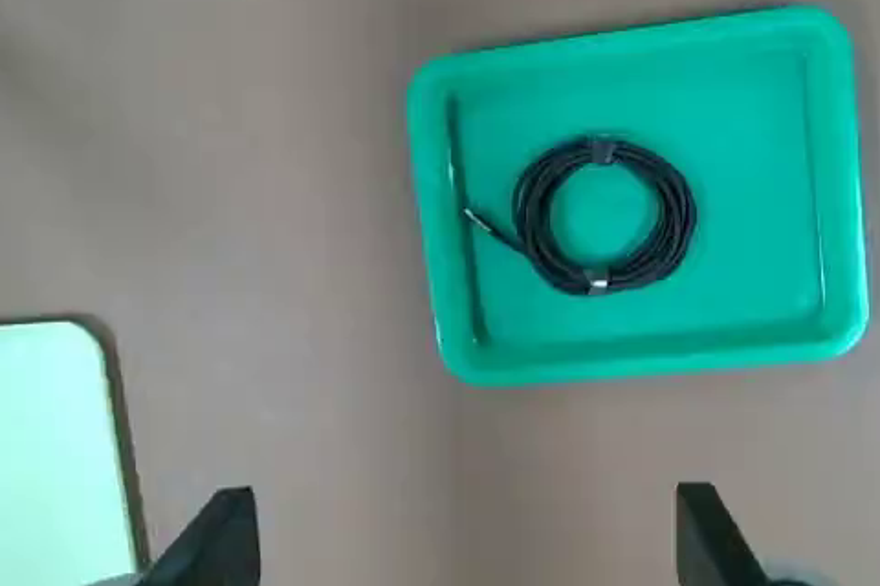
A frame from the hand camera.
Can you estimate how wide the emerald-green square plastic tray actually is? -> 0.334 meters
